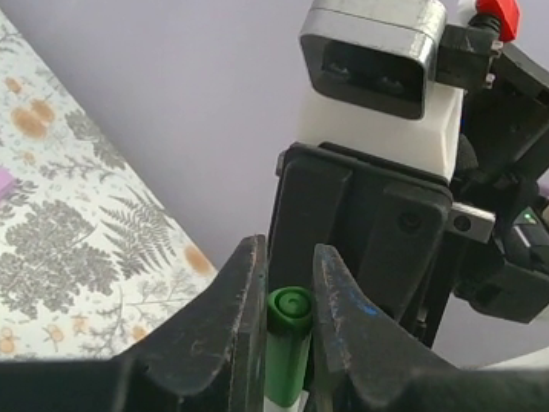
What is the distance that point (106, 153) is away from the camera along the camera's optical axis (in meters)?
0.701

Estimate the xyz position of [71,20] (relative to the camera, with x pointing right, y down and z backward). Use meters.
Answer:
(-0.253, -0.232, -0.750)

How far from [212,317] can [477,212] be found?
13.9cm

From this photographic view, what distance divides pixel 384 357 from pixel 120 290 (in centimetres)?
51.9

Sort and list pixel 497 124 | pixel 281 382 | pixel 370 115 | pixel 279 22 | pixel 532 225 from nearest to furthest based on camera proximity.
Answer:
pixel 281 382, pixel 370 115, pixel 497 124, pixel 532 225, pixel 279 22

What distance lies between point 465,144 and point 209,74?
0.512 meters

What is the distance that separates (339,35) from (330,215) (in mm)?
59

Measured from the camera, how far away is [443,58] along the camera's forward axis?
0.598 feet

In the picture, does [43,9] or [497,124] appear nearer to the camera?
[497,124]

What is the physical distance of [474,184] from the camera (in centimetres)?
26.4

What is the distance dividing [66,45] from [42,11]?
0.053 metres

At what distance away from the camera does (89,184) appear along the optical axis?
0.636 m

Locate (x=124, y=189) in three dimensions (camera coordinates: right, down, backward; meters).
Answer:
(-0.168, -0.019, -0.686)

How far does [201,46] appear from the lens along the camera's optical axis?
724 mm

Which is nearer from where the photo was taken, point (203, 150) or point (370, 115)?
point (370, 115)

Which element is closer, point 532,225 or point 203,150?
point 532,225

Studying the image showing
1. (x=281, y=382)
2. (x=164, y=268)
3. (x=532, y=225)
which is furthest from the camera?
(x=164, y=268)

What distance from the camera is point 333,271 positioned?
120mm

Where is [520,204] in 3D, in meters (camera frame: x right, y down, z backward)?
(0.119, -0.001, -0.285)

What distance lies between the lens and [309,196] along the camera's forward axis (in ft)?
0.667

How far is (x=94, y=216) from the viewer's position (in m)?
0.608

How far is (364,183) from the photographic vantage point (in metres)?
0.203

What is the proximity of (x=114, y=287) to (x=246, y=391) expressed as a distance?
50.4 cm
